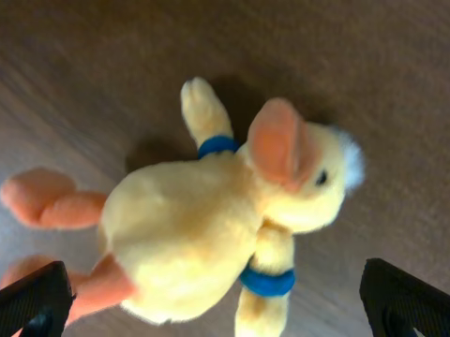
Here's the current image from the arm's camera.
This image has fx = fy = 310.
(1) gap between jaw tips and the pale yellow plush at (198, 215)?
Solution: 0.024 metres.
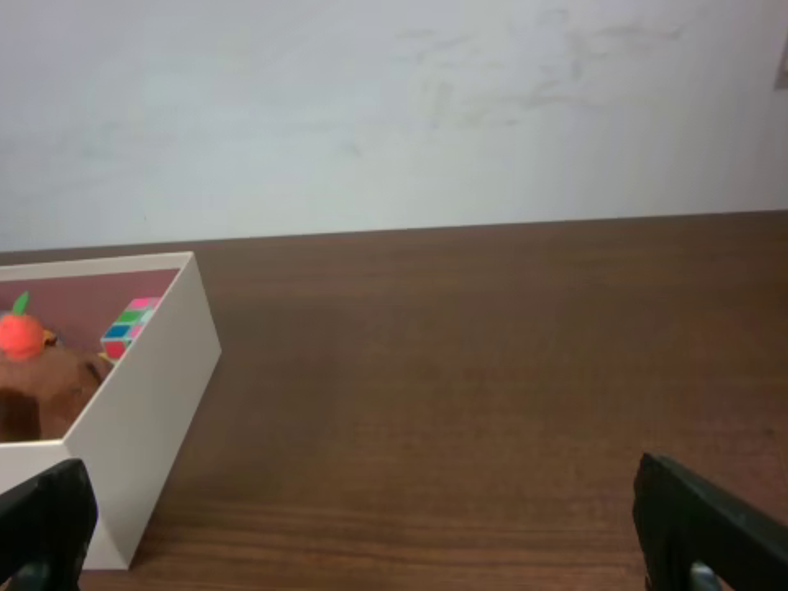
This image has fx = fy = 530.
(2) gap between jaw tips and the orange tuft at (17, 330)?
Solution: 0.235 metres.
